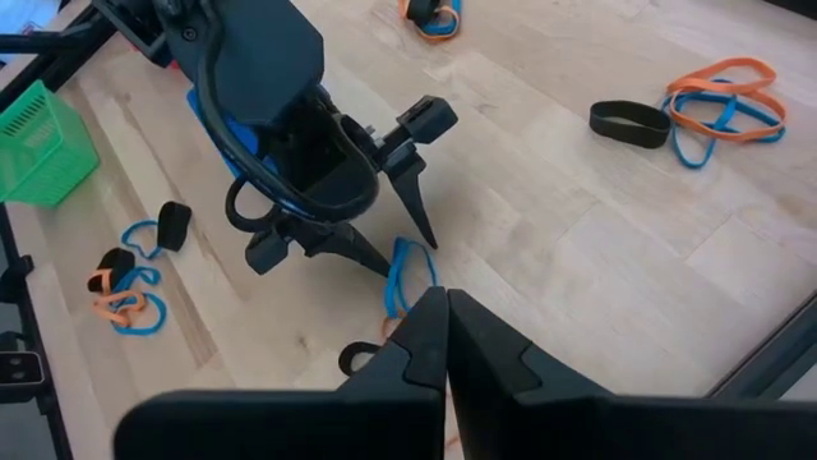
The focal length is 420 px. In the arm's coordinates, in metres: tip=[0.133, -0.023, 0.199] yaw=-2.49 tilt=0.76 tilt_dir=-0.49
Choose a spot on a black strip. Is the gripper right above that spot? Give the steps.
Black strip: pixel (781, 359)
Where the gripper would land: (535, 347)
Gap right in the image ≈ 0.139 m
Gap up in the image ≈ -0.011 m
Image right, in the arm's axes = (cos(yaw), sin(yaw)) = (cos(-2.49), sin(-2.49)) = (-0.795, -0.606)
Image up, in the arm's axes = (-sin(yaw), cos(yaw)) = (0.606, -0.795)
Move = gap right × image right + gap up × image up = 0.139 × (-0.795, -0.606) + (-0.011) × (0.606, -0.795) = (-0.117, -0.075) m
Goal = tip + move = (0.133, -0.023) + (-0.117, -0.075) = (0.016, -0.098) m
Distance to move = √((-0.117)² + (-0.075)²) = 0.139 m
Lined up (within 0.02 m)? 0.139 ≥ 0.02, so no
